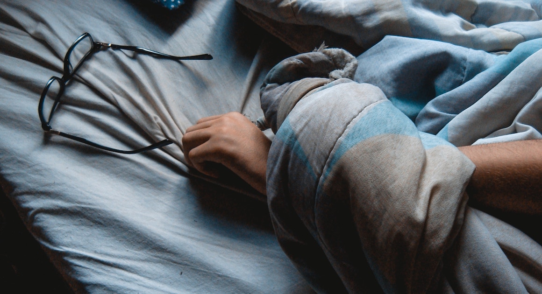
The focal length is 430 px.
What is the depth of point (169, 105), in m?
0.434
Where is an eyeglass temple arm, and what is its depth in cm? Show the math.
Location: (112, 149)
Endpoints: (48, 131), (170, 143)
Apparent span = √((170 − 48)² + (143 − 131)²) = 123 px
True span ≈ 11.8 cm
Depth = focal length × true span ÷ apparent span = 430 × 11.8 ÷ 123 = 41.3 cm
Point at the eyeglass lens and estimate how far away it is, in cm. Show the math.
Location: (52, 97)
Endpoints: (47, 122), (57, 78)
Apparent span = √((57 − 47)² + (122 − 78)²) = 45 px
True span ≈ 4.5 cm
Depth = focal length × true span ÷ apparent span = 430 × 4.5 ÷ 45 = 43.0 cm
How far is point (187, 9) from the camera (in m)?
0.500
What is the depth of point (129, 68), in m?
0.447
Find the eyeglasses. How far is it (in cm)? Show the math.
Location: (70, 70)
Endpoints: (39, 102), (210, 55)
Apparent span = √((210 − 39)² + (102 − 55)²) = 177 px
True span ≈ 18.2 cm
Depth = focal length × true span ÷ apparent span = 430 × 18.2 ÷ 177 = 44.2 cm
